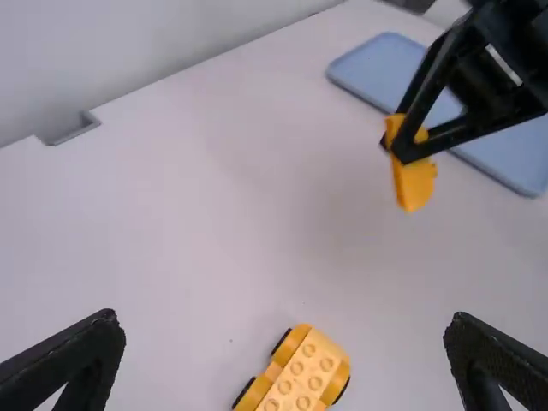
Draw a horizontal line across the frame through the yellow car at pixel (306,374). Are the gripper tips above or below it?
Above.

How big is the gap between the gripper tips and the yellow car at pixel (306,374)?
17 cm.

